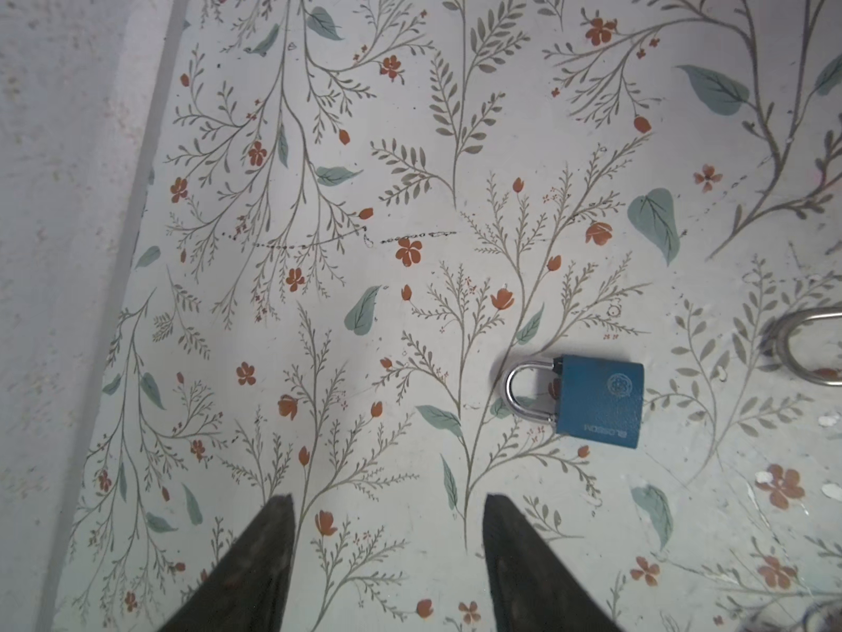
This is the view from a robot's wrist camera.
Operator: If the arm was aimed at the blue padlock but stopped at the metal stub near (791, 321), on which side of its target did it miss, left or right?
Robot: right
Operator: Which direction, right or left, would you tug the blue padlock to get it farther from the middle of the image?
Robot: right
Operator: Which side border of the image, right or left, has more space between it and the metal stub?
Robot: left
